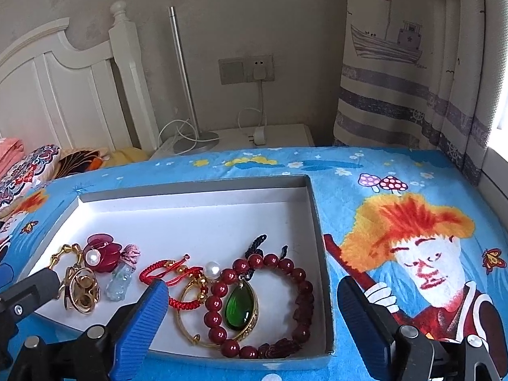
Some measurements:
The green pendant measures two centimetres across.
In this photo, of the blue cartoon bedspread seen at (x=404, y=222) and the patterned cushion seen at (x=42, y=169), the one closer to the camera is the blue cartoon bedspread.
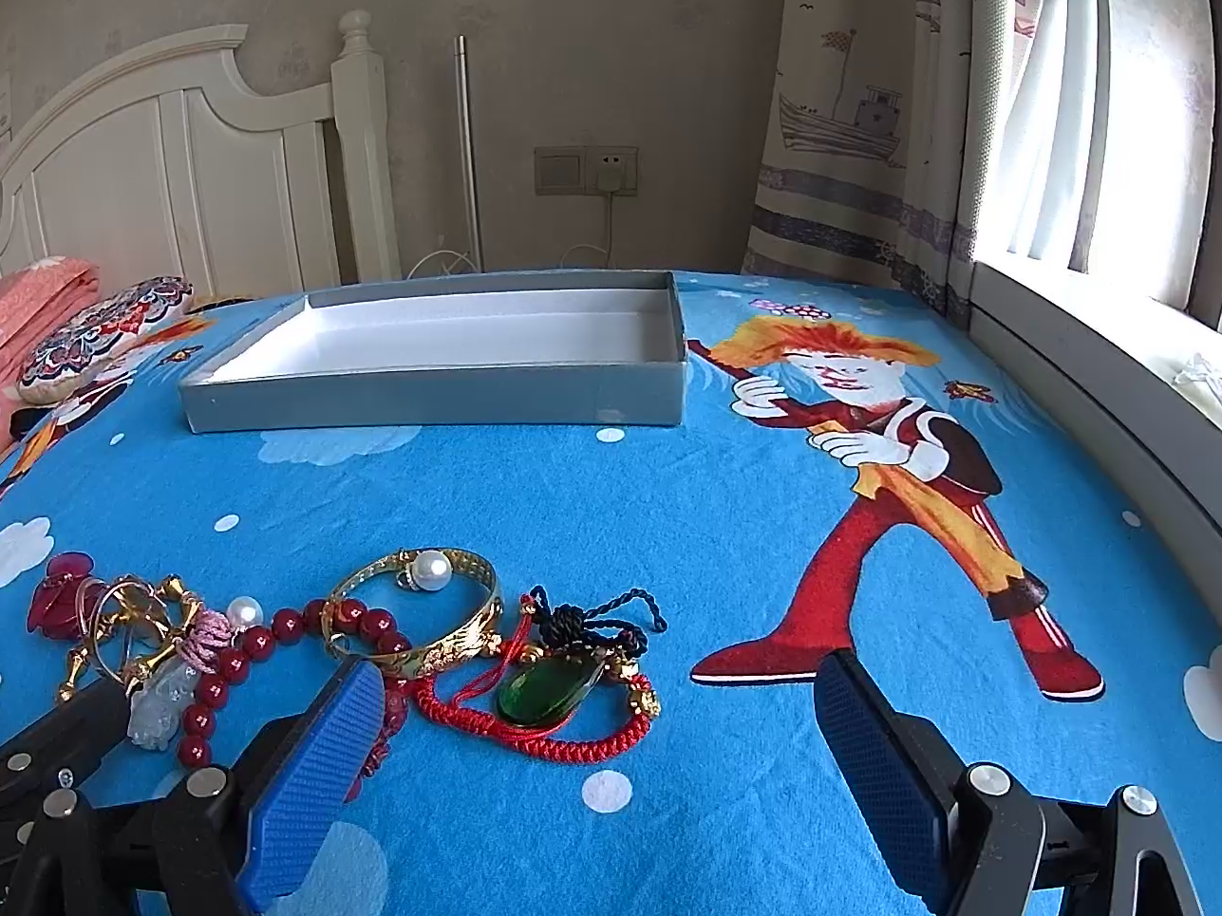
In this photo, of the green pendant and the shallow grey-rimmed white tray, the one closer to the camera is the green pendant.
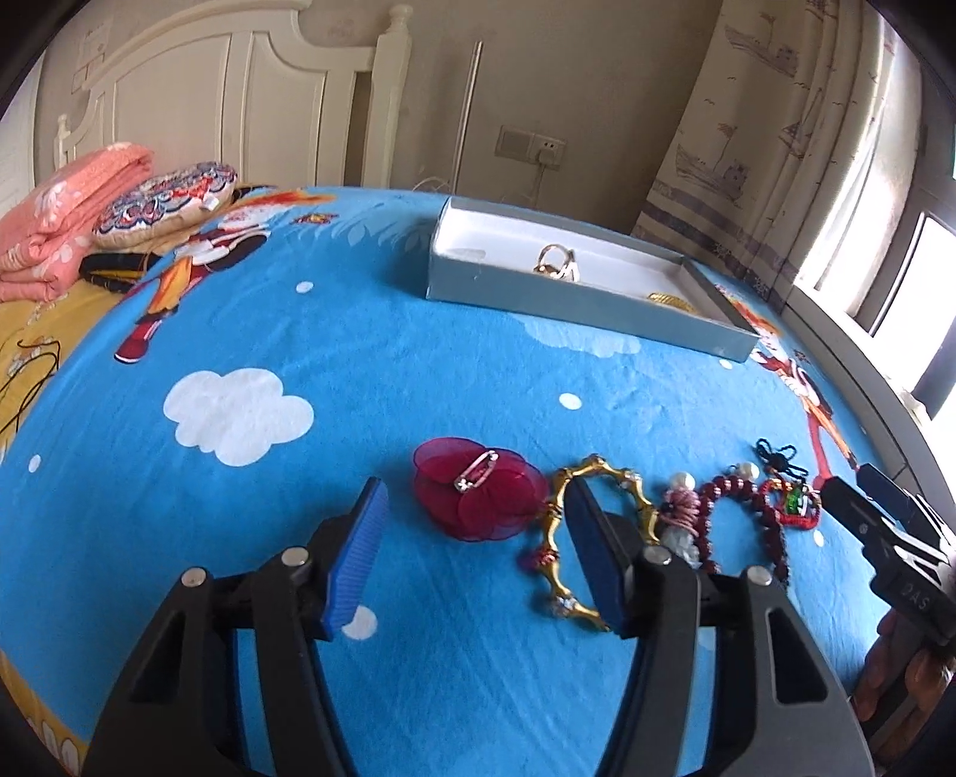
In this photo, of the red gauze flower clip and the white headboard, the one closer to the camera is the red gauze flower clip.
